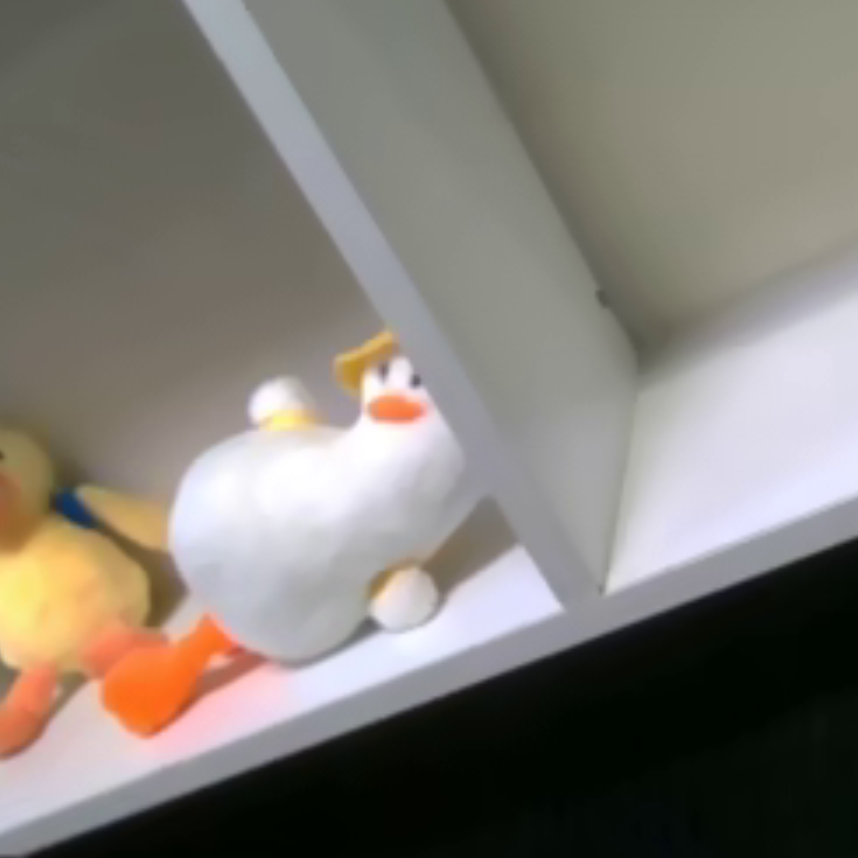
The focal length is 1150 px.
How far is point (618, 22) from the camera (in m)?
0.431
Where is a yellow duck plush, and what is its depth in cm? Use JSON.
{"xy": [43, 583], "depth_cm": 47.2}
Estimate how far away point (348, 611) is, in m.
0.370
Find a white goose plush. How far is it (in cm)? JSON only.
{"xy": [316, 509], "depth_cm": 35.1}
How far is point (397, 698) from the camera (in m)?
0.350
